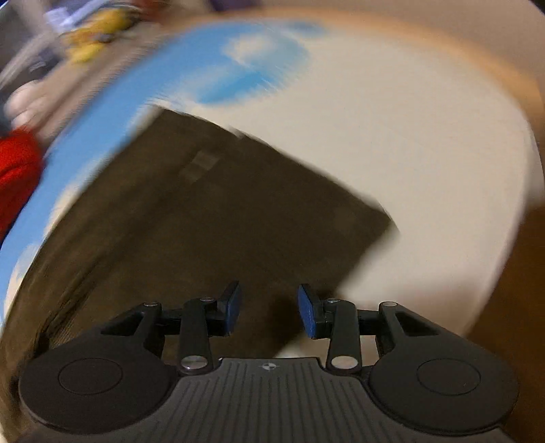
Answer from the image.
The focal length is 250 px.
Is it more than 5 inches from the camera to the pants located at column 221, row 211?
yes

